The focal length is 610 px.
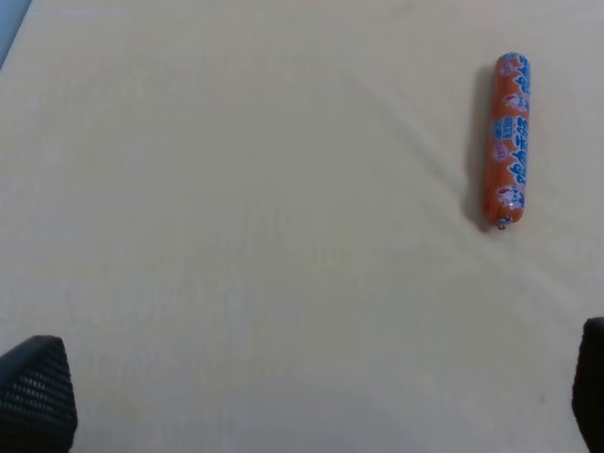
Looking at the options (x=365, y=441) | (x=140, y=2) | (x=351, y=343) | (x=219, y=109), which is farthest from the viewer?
(x=140, y=2)

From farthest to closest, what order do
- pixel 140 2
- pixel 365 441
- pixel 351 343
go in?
pixel 140 2
pixel 351 343
pixel 365 441

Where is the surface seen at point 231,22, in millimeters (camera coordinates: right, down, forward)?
(-61, -176, 533)

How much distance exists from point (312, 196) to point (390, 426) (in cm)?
16.5

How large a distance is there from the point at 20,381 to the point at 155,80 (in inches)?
16.69

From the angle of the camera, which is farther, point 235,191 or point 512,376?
point 235,191

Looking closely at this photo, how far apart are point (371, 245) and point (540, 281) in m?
0.111

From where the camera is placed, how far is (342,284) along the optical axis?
1.305 ft

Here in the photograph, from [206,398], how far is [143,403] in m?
0.036

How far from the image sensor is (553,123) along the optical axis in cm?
47.7

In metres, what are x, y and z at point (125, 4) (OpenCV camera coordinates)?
(-0.154, -0.194, 0.543)

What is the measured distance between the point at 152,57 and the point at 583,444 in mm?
415

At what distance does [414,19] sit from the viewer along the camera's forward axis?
540mm

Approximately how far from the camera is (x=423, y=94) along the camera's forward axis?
1.612ft

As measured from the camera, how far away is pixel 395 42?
20.62 inches

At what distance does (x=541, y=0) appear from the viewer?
557mm

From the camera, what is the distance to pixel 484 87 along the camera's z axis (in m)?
0.497

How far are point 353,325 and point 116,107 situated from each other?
0.826 ft

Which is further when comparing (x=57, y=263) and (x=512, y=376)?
(x=57, y=263)

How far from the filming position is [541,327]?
38.5 cm

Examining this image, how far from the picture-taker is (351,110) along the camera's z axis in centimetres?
48.1

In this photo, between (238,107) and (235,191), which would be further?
(238,107)

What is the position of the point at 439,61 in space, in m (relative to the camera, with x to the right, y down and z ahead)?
(0.114, -0.137, 0.512)
